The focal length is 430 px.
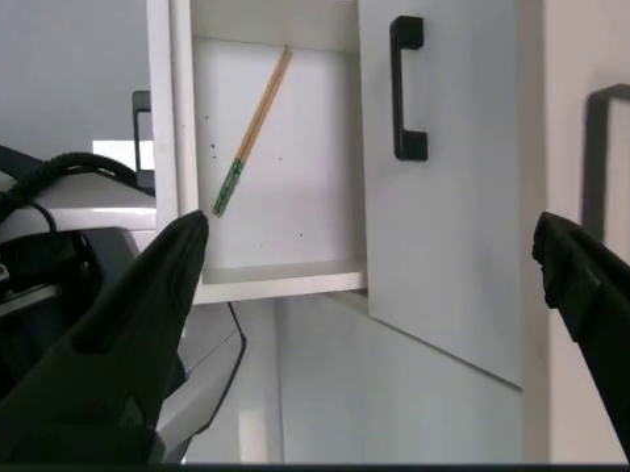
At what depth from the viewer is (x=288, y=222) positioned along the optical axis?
578 millimetres

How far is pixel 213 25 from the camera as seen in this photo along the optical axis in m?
0.50

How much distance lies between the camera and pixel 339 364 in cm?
50.5

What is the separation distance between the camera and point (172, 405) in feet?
2.23

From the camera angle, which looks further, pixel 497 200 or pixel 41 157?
pixel 41 157

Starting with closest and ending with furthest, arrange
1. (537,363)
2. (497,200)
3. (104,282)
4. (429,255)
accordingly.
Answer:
(537,363) < (497,200) < (429,255) < (104,282)

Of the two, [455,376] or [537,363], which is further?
[455,376]

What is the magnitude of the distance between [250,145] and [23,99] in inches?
21.78

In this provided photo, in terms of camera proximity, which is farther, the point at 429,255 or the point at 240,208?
the point at 240,208

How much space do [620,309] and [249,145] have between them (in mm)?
514

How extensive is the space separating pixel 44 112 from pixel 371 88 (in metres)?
0.72

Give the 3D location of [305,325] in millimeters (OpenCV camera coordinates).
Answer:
(-13, 134, 644)

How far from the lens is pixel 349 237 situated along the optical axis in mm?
598

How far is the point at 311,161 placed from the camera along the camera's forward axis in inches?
22.84

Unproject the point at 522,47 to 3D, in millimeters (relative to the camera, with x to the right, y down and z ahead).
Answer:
(96, -87, 189)

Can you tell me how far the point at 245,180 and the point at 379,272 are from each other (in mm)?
250

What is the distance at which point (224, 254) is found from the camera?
56.2 centimetres

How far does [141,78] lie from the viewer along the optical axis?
0.86 m

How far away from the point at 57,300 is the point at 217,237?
12.05 inches

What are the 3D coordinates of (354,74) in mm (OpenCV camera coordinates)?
(55, -223, 584)

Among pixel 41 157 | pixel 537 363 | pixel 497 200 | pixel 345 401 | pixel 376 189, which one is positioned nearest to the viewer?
pixel 537 363

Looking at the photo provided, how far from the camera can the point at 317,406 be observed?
59.9 cm

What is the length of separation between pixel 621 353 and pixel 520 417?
16.7 centimetres
